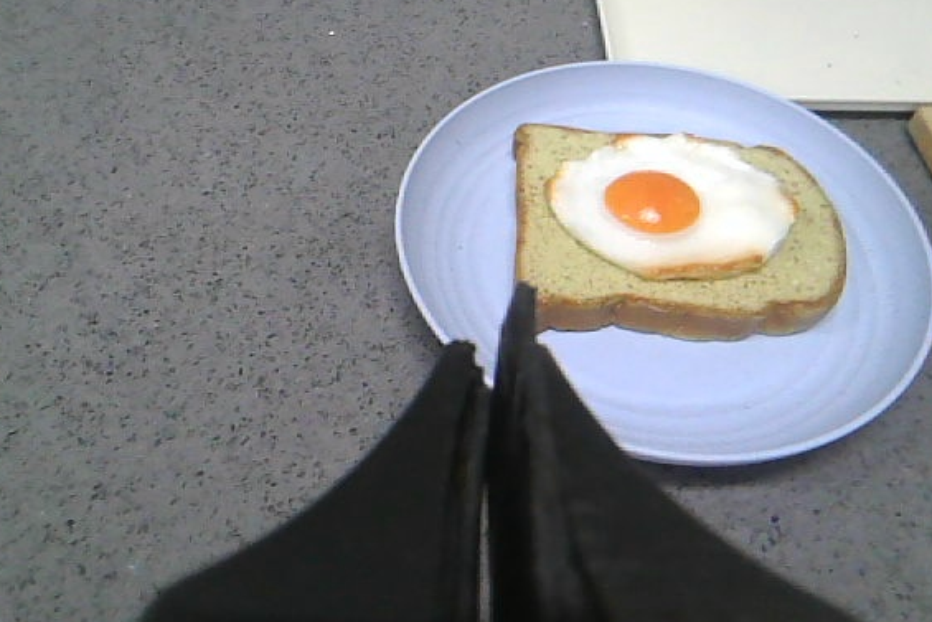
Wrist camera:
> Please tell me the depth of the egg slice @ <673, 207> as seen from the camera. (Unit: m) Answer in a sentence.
Seen from the camera, the egg slice @ <673, 207> lies at a depth of 0.344 m.
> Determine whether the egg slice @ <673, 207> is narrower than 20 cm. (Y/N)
Y
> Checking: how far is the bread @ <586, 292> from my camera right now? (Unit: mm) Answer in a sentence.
The depth of the bread @ <586, 292> is 326 mm.
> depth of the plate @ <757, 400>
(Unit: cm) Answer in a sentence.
From the viewpoint of this photo, the plate @ <757, 400> is 31.9 cm away.
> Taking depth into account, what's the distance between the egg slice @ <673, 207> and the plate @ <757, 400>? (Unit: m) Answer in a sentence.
The real-world distance between the egg slice @ <673, 207> and the plate @ <757, 400> is approximately 0.085 m.
